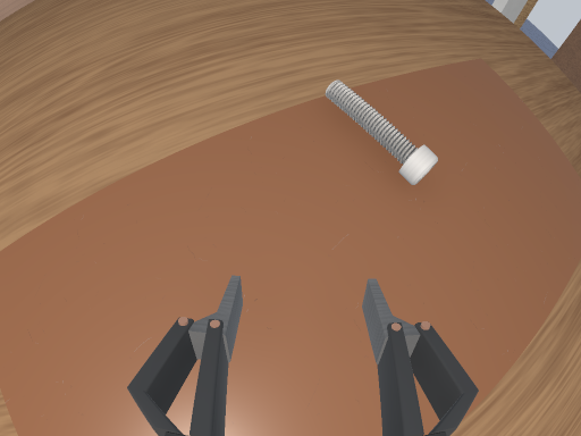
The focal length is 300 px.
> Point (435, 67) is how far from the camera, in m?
0.305
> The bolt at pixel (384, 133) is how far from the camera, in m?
0.221
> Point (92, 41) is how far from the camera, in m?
0.283
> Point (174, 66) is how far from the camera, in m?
0.263
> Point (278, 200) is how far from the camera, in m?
0.211
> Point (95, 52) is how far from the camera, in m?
0.272
